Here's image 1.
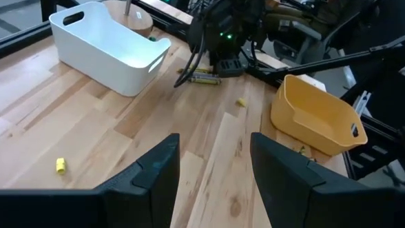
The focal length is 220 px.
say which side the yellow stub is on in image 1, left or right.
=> Left
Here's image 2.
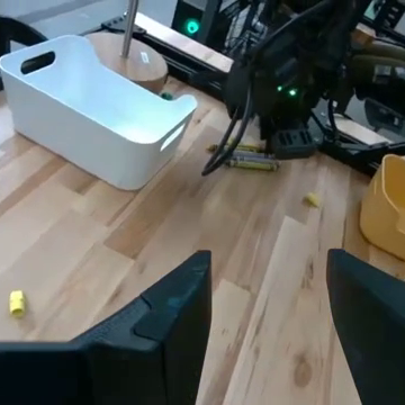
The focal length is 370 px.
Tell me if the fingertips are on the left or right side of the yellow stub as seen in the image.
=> Right
